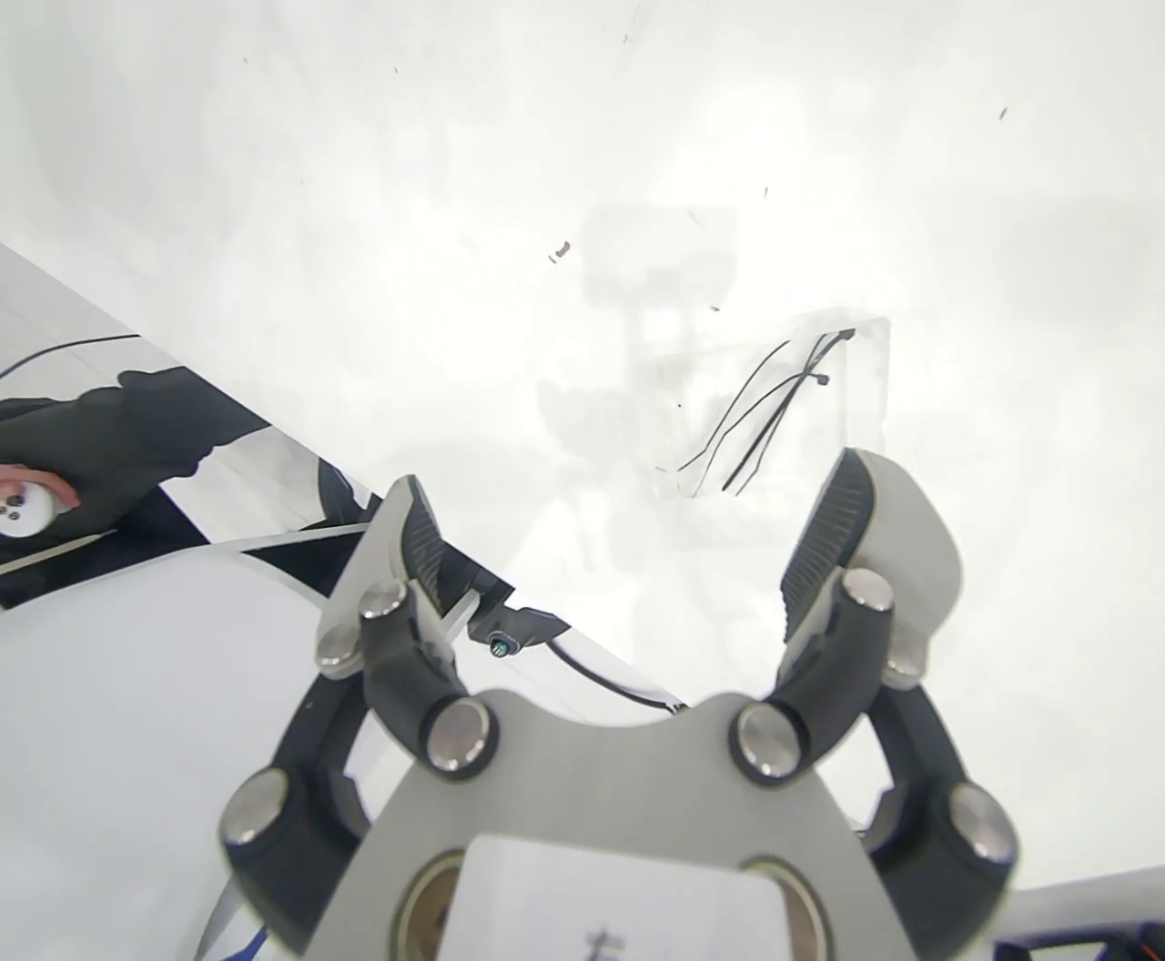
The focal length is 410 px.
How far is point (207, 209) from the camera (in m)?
0.222
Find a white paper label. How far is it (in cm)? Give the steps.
Pixel: (528, 899)
Edge pixels: (454, 898), (783, 898)
Apparent size = 783 − 454 = 329 px
Actual size ≈ 3.5 cm
Distance from the camera = focal length × actual size / apparent size = 410 × 3.5 / 329 = 4.4 cm
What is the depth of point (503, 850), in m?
0.045
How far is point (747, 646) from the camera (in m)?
0.259
